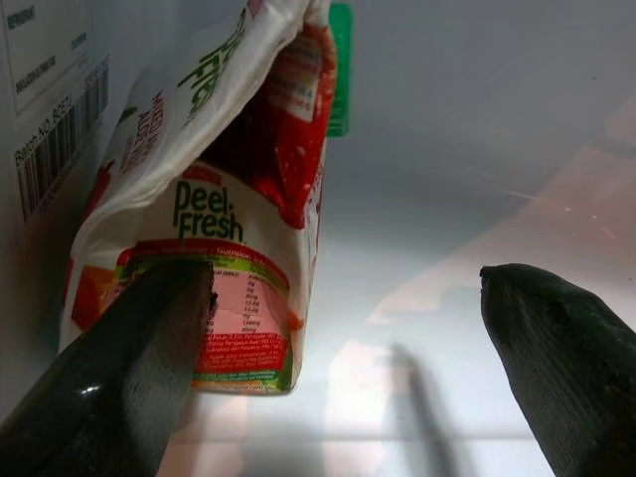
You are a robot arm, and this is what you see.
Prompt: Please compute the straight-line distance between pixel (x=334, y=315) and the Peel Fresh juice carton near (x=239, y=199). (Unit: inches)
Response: 2.8 inches.

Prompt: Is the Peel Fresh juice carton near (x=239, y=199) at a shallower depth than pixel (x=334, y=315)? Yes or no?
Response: Yes.

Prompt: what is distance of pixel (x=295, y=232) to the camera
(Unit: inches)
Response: 4.0 inches.

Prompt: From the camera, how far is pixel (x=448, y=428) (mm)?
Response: 139 millimeters.

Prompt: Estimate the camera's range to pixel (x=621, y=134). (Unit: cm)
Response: 26.5 centimeters.

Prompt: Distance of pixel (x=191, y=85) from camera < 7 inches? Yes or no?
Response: Yes.

